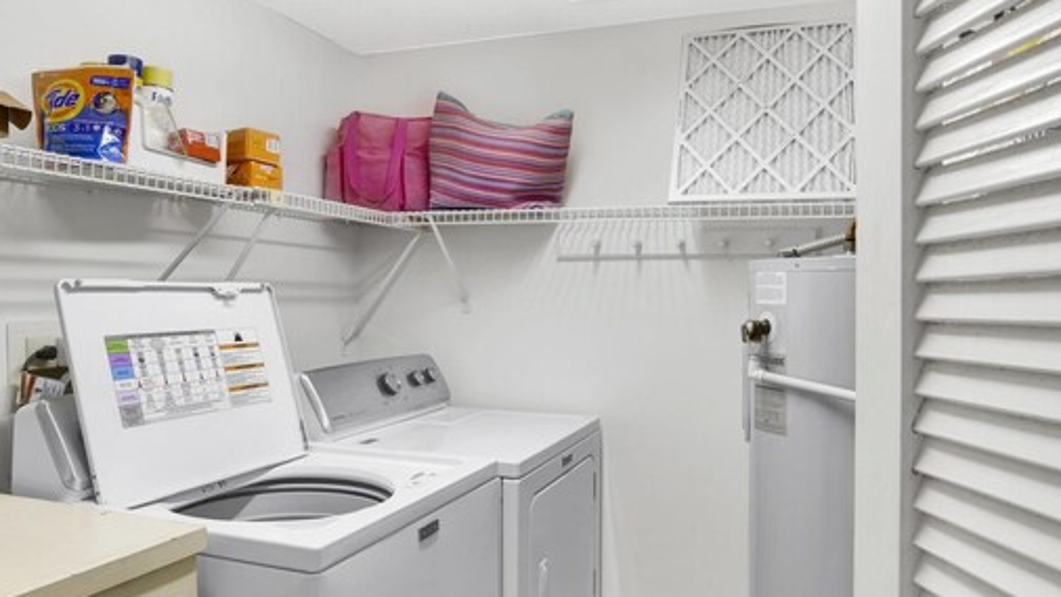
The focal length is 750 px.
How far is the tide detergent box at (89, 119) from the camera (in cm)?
180.6
